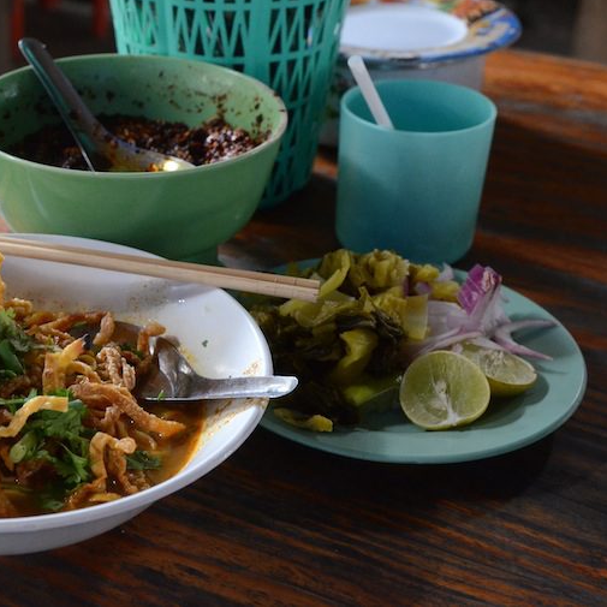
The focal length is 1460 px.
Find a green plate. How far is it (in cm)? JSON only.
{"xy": [488, 427], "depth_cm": 60.8}
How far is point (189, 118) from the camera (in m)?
0.776
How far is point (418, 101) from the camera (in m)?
0.777
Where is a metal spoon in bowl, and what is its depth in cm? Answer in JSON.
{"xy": [186, 379], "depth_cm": 61.4}
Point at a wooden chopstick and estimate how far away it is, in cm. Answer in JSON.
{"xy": [78, 257], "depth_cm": 64.4}
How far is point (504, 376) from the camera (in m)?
0.626
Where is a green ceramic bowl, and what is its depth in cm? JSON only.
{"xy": [119, 194], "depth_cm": 65.8}
